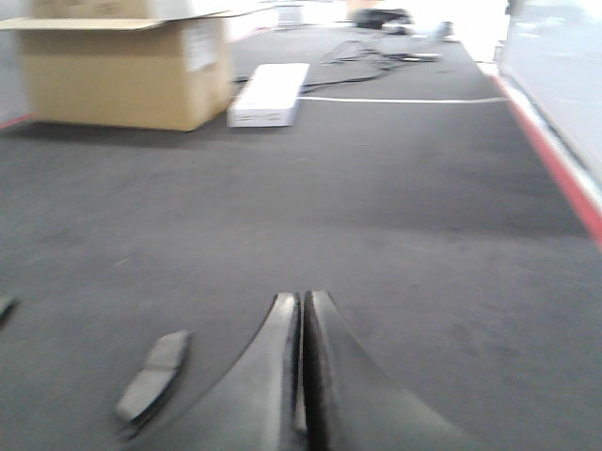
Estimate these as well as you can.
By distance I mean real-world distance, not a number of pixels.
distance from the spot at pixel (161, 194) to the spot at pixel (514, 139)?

The straight-line distance between the spot at pixel (161, 194) and the spot at pixel (514, 139) is 73.1 cm.

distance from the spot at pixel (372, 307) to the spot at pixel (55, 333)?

The straight-line distance between the spot at pixel (372, 307) and the spot at pixel (55, 333) is 34.2 cm.

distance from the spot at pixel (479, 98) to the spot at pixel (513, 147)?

The straight-line distance between the spot at pixel (479, 98) and the spot at pixel (513, 147) is 41.2 cm.

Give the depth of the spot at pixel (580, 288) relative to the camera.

The camera depth at the spot at pixel (580, 288) is 53.6 cm.

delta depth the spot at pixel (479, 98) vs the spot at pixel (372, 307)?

From the camera, the spot at pixel (479, 98) is more distant than the spot at pixel (372, 307) by 79.2 cm.

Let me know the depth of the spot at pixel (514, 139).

In this image, the depth of the spot at pixel (514, 139) is roughly 99.4 cm.

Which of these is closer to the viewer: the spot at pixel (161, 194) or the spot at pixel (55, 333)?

Out of the spot at pixel (161, 194) and the spot at pixel (55, 333), closest to the camera is the spot at pixel (55, 333).

